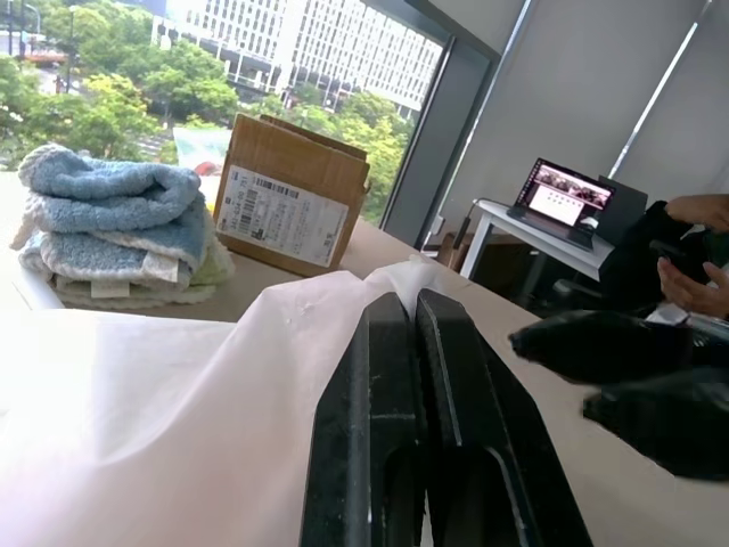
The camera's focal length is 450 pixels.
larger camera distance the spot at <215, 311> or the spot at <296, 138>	spot at <296, 138>
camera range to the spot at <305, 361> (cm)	10
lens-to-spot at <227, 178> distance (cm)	46
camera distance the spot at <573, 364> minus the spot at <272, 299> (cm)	7
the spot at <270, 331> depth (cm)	11
